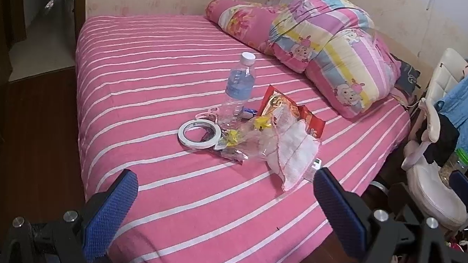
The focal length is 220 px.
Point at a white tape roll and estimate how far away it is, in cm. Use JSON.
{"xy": [196, 123], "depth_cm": 54.6}
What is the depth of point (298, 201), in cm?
44.1
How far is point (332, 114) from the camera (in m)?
0.782
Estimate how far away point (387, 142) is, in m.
0.738
